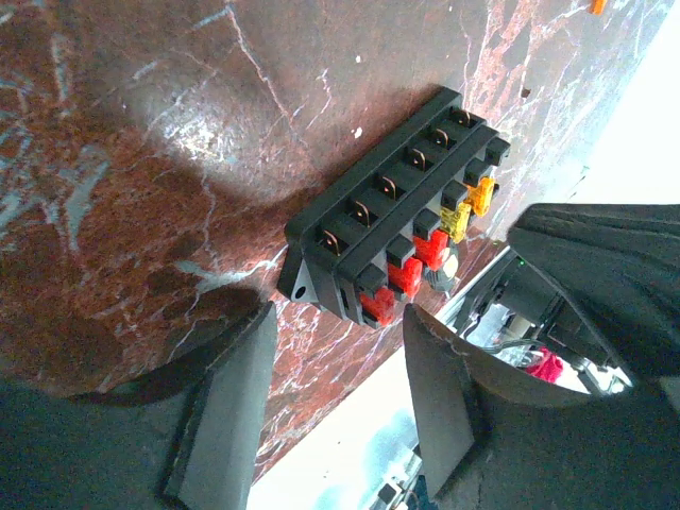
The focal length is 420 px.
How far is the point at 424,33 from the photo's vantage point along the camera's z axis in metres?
0.138

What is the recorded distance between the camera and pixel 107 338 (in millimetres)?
103

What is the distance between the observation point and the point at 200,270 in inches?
4.55

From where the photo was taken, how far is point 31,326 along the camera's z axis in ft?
0.283

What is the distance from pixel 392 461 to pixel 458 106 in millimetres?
622

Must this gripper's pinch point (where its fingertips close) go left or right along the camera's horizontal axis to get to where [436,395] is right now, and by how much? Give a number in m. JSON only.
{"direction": "right", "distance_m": 0.028}

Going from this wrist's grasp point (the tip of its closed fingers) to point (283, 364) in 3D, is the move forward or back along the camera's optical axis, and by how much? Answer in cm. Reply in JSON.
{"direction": "forward", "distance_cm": 3.7}

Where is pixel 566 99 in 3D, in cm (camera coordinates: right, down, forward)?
(17.7, -12.3, 32.3)

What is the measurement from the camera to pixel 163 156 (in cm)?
8.9

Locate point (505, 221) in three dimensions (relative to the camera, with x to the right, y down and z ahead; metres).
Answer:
(0.152, -0.032, 0.384)

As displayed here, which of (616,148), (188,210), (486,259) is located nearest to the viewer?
(188,210)

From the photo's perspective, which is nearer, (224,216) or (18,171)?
(18,171)

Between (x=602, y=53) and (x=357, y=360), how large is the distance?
1.038 feet

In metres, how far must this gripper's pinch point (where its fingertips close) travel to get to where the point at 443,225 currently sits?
0.055

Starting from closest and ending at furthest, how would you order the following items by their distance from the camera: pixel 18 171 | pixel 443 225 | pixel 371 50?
1. pixel 18 171
2. pixel 371 50
3. pixel 443 225

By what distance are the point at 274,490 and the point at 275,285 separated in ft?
0.629

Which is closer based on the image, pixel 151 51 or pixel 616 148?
pixel 151 51

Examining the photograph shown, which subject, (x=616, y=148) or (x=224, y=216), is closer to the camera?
(x=224, y=216)

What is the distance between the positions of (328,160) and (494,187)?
8.0 cm

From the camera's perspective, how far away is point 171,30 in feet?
0.252

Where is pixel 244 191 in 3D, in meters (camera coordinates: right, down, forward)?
(-0.026, -0.018, 0.113)

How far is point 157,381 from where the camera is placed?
3.07 inches

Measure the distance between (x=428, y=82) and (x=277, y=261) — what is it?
88mm

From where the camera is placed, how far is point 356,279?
5.16 inches

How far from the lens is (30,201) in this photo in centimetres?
7.4

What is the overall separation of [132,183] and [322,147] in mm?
59

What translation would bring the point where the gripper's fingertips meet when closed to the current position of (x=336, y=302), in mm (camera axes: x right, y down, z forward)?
(4, -2, -5)
